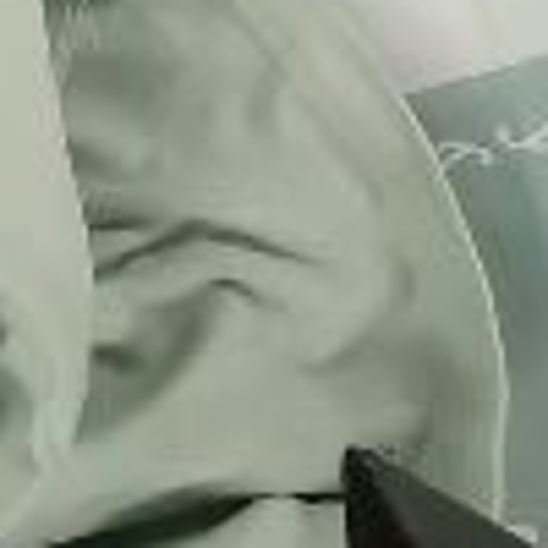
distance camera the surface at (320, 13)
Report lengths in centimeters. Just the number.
32.5
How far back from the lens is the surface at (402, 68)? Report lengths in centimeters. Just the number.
33.4
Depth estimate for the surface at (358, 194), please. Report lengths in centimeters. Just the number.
33.4
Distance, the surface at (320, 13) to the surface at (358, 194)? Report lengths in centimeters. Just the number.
4.6
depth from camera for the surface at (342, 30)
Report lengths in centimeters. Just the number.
32.6
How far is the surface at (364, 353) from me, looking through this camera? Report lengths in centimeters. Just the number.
34.1
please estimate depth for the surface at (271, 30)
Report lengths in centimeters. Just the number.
32.7
